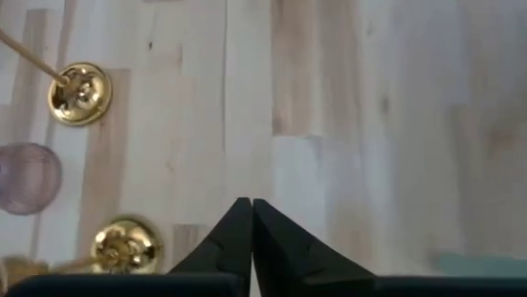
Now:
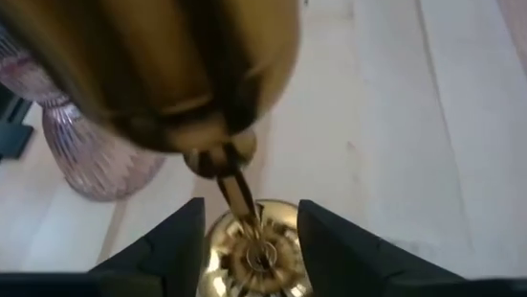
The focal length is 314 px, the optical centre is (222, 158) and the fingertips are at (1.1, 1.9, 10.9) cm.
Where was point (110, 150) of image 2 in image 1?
[24, 176]
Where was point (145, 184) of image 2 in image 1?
[53, 198]
